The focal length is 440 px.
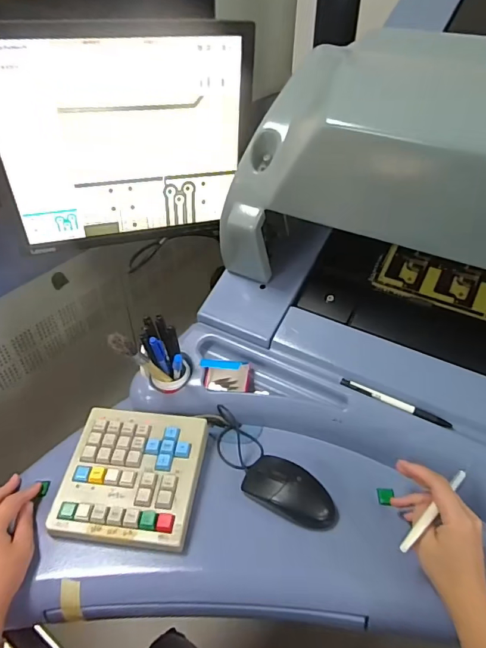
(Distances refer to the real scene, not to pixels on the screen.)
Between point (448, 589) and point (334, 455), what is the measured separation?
0.603 feet

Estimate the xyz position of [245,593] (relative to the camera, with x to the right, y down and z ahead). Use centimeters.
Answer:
(0.3, 32.1, 52.1)

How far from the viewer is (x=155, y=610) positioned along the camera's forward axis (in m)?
0.497

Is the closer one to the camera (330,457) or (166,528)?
(166,528)

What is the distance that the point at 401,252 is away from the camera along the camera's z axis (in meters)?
0.641

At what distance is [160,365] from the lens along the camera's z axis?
1.902 feet

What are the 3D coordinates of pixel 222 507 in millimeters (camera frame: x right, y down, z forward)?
(-26, 231, 552)

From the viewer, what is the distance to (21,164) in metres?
0.604

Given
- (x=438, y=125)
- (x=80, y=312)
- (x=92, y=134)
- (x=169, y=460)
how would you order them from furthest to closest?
(x=80, y=312) > (x=438, y=125) > (x=92, y=134) > (x=169, y=460)

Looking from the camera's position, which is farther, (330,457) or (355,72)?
(355,72)

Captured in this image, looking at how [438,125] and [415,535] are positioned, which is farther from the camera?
[438,125]

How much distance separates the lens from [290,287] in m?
0.651

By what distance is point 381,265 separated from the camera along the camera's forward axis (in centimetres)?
63.3

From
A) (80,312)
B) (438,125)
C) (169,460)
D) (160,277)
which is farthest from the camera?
(160,277)

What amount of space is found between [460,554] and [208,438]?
312 mm

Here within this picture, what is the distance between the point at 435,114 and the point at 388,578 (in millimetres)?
872

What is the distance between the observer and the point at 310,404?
576 mm

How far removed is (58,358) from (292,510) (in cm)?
72.2

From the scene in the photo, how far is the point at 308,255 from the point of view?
26.48 inches

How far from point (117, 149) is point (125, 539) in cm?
51.6

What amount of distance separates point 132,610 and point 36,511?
15.9 cm

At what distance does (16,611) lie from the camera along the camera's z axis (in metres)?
0.456

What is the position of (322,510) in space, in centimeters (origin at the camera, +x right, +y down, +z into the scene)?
(9.2, 21.4, 50.4)
